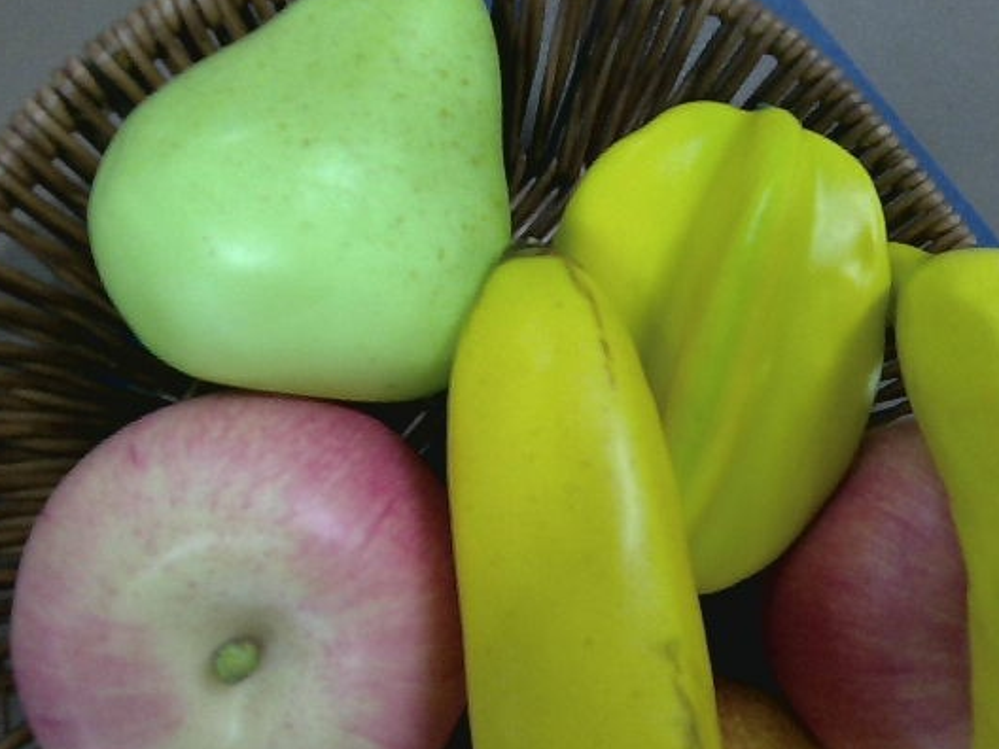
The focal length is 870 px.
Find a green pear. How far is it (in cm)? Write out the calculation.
Pixel: (299, 205)
Edge pixels: (93, 190), (506, 190)
Size in pixels = 506 - 93 = 413 px
Actual size ~ 6.9 cm
Depth = focal length * actual size / size in pixels = 870 * 6.9 / 413 = 14.5 cm
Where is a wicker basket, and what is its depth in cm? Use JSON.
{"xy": [48, 371], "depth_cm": 17.8}
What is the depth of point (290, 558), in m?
0.137
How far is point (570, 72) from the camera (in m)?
0.202
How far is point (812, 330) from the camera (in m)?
0.142
